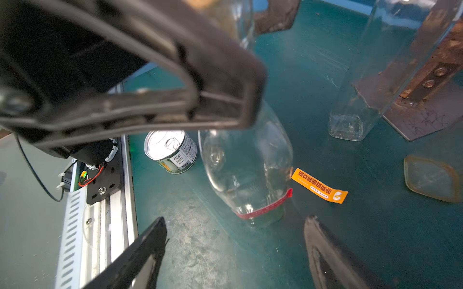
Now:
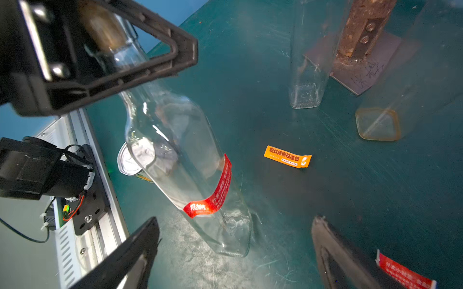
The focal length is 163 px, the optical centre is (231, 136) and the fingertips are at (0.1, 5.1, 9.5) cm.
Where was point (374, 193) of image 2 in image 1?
[418, 257]
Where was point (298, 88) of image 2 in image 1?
[342, 117]
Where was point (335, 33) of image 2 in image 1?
[403, 71]
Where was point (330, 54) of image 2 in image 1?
[390, 91]
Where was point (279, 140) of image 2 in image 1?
[310, 166]
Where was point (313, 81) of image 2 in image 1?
[358, 113]
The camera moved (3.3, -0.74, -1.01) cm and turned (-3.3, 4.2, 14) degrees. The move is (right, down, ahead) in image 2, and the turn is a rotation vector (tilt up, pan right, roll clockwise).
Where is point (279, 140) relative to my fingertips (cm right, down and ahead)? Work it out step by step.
Same point in image 1: (310, 166)
Lens distortion: small
Corrected for the turn = (310, 166) rotated by (3.3, -4.2, -14) degrees = (299, 138)
Parallax in x = 299 − 279 = 20 px
Pixels from centre = 299 − 231 = 68 px
Depth = (focal length × move right − pixels from centre × move ahead) / parallax = (163 × 3.3 − 68 × (-1.01)) / 20 = (537.9 − (-68.68)) / 20 = 606.58 / 20 = 30.3 cm
Right of the camera = (x − centre x) × depth / focal length = (279 − 231) × 30.3 / 163 = 8.9 cm
Down from the camera = (y − centre y) × depth / focal length = (140 − 136) × 30.3 / 163 = 0.7 cm
From the fingertips = (right, down, depth) − fingertips = (8.9, 0.7, 30.3) − (0.1, 5.1, 9.5) = (8.8, -4.4, 20.8) cm
Would closing now pinch that exact spot? no
